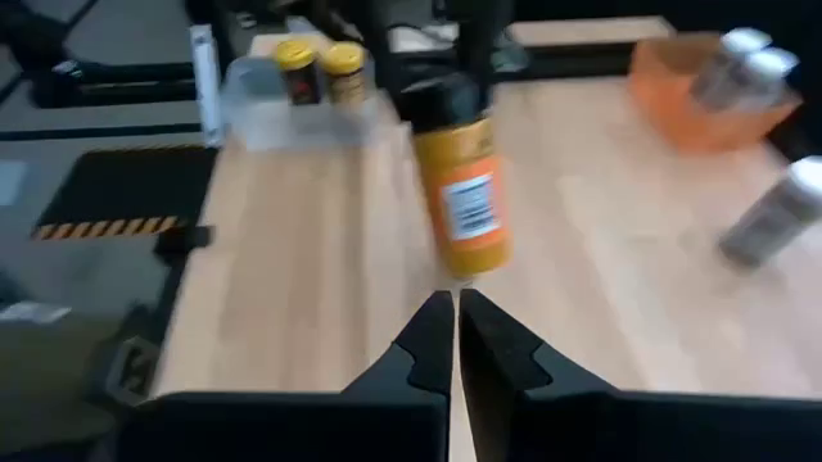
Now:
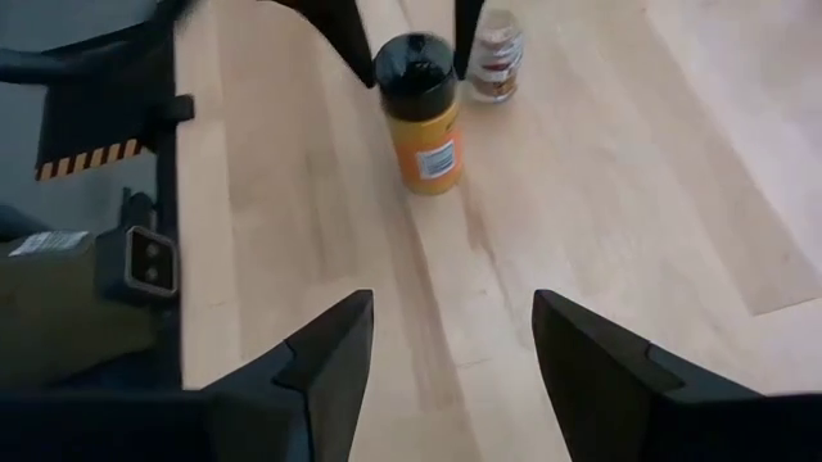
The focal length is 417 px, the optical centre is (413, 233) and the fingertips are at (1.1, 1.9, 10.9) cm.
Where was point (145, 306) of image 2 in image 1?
[113, 411]
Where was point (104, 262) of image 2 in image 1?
[96, 362]
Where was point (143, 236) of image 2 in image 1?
[135, 347]
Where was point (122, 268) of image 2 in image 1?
[107, 372]
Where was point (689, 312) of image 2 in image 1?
out of view
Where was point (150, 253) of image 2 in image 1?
[135, 363]
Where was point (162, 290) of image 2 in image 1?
[133, 398]
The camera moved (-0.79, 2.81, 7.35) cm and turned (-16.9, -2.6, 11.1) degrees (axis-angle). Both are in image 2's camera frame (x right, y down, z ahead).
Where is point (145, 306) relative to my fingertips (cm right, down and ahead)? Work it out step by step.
Same point in image 1: (113, 411)
Lens distortion: small
Without the rotation = (113, 411) rotated by (16.9, 2.6, -11.1) degrees = (190, 321)
Parallax in x = 190 - 145 = 45 px
Pixels from centre = 190 - 413 = -223 px
Depth = (focal length * move right - pixels from centre * move ahead) / parallax = (417 * (-0.79) - (-223) * 7.35) / 45 = (-329.43 - (-1639.05)) / 45 = 1309.62 / 45 = 29.1 cm
Right of the camera: about -18.9 cm
Down from the camera: about 5.1 cm
Offset = (right, down, depth) - fingertips = (-18.9, 5.1, 29.1) - (1.1, 1.9, 10.9) = (-20.0, 3.2, 18.2) cm
Between the fingers? no
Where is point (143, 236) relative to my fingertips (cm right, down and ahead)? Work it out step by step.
Same point in image 1: (135, 347)
Lens distortion: small
Without the rotation = (135, 347) rotated by (16.9, 2.6, -11.1) degrees = (188, 266)
Parallax in x = 188 - 143 = 45 px
Pixels from centre = 188 - 413 = -225 px
Depth = (focal length * move right - pixels from centre * move ahead) / parallax = (417 * (-0.79) - (-225) * 7.35) / 45 = (-329.43 - (-1653.75)) / 45 = 1324.32 / 45 = 29.4 cm
Right of the camera: about -19.3 cm
Down from the camera: about 0.3 cm
Offset = (right, down, depth) - fingertips = (-19.3, 0.3, 29.4) - (1.1, 1.9, 10.9) = (-20.4, -1.6, 18.5) cm
Between the fingers? no
